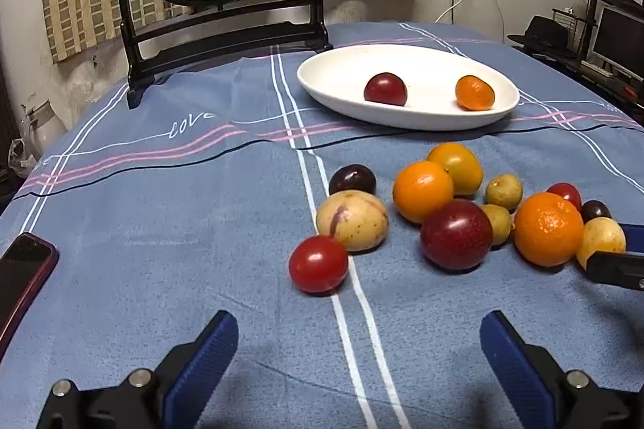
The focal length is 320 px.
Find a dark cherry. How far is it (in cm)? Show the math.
Location: (356, 176)
Endpoints: (330, 179), (375, 179)
Apparent size = 375 − 330 = 45 px
Actual size ≈ 2.9 cm
Depth = focal length × actual size ÷ apparent size = 320 × 2.9 ÷ 45 = 20.6 cm
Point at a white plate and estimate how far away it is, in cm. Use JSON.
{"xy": [336, 76], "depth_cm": 37.1}
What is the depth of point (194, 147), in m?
0.27
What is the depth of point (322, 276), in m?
0.15
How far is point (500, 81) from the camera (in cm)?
34.4
